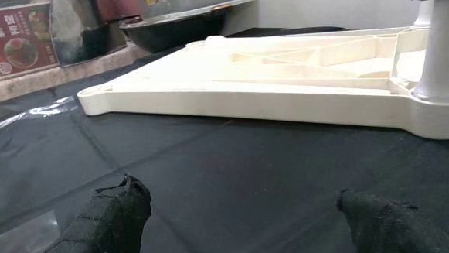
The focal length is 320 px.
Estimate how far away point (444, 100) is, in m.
0.270
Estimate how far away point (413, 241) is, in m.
0.069
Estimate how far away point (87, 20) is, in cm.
102.0
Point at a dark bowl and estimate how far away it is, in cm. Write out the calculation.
Pixel: (158, 36)
Edges: (130, 38), (222, 26)
Size in pixels = sqrt((222 - 130)^2 + (38 - 26)^2) = 93 px
Physical size: about 26.6 cm
Depth = focal length * physical size / size in pixels = 320 * 26.6 / 93 = 91.5 cm
